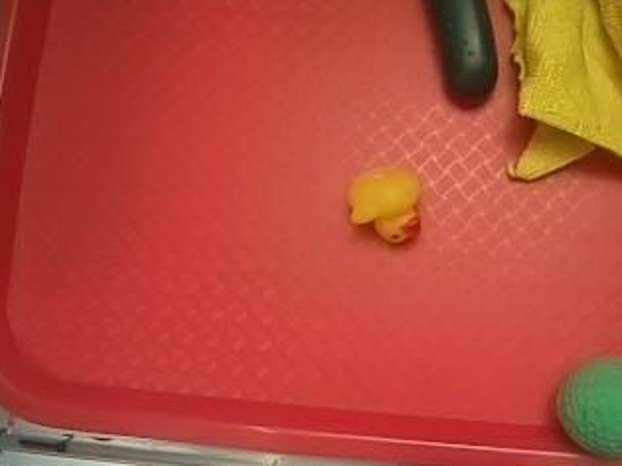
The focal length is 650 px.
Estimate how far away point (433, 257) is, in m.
0.291
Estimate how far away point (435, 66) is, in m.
0.300
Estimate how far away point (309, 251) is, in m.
0.291
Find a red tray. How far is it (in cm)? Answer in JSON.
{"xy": [200, 322], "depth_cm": 28.8}
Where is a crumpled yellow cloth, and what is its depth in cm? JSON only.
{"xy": [595, 36], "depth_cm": 28.9}
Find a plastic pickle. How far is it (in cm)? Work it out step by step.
Position in the image: (459, 24)
Edges: (433, 32), (490, 18)
Apparent size = √((490 − 433)² + (32 − 18)²) = 59 px
Physical size ≈ 2.6 cm
Depth = focal length × physical size ÷ apparent size = 650 × 2.6 ÷ 59 = 28.6 cm
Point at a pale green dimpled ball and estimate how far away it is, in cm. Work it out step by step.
Position in the image: (611, 407)
Edges: (609, 358), (609, 457)
Apparent size = 457 − 358 = 99 px
Physical size ≈ 4.0 cm
Depth = focal length × physical size ÷ apparent size = 650 × 4.0 ÷ 99 = 26.3 cm
